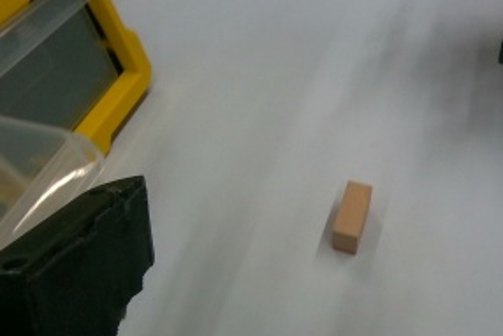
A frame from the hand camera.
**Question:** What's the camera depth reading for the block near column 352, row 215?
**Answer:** It's roughly 0.217 metres from the lens.

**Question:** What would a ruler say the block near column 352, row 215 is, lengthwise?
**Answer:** around 0.040 metres

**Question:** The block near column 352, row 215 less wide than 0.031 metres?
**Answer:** yes

